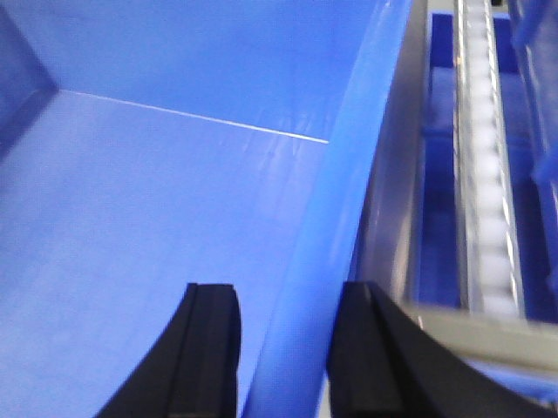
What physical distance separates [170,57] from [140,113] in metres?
0.08

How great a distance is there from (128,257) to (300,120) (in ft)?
0.53

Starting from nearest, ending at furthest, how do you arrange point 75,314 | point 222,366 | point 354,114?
point 222,366
point 354,114
point 75,314

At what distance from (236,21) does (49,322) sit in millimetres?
231

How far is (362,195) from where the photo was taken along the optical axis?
157 mm

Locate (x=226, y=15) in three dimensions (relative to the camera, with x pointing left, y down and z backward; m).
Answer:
(0.035, -0.123, -0.293)

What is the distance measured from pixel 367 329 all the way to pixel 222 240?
20.3cm

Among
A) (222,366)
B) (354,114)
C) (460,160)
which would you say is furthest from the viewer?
(460,160)

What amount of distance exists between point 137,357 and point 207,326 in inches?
7.81

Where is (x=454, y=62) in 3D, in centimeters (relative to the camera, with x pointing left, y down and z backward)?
(-20.2, -15.3, -49.5)

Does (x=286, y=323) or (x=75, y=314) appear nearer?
(x=286, y=323)

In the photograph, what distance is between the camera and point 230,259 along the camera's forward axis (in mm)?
284

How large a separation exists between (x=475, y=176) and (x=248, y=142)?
210mm

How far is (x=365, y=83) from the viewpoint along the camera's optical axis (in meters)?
0.16

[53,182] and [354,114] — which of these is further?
[53,182]

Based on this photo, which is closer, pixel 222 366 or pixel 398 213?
pixel 222 366

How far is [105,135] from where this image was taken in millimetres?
363

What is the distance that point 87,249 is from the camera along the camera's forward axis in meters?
0.29

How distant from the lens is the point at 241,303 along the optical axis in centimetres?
29.8

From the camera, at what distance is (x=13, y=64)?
14.02 inches

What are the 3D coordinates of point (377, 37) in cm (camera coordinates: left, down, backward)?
(-4.4, -6.9, -18.9)

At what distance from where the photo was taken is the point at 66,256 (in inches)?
11.76

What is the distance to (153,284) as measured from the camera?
0.910 feet
